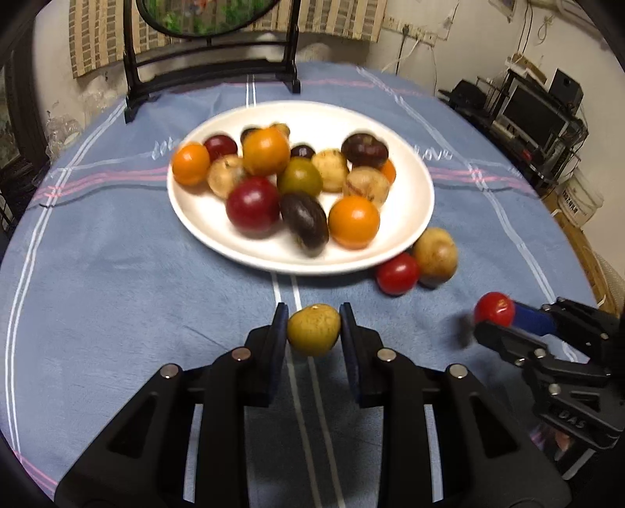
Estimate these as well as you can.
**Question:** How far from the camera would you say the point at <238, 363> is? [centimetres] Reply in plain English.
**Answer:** Along the camera's viewing axis, the point at <238, 363> is 7.3cm out.

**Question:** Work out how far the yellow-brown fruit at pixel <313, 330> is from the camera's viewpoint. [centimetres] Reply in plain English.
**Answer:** Seen from the camera, the yellow-brown fruit at pixel <313, 330> lies at a depth of 10.4cm.

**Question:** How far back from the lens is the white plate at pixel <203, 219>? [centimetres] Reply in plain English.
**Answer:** The white plate at pixel <203, 219> sits 17.8cm from the camera.

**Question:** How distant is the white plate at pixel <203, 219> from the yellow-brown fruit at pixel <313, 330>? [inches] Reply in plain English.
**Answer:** The 3D distance between the yellow-brown fruit at pixel <313, 330> and the white plate at pixel <203, 219> comes to 5.1in.

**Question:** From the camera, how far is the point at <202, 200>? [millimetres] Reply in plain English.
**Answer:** The range from the camera to the point at <202, 200> is 194mm.

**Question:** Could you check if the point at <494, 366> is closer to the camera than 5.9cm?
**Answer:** nope

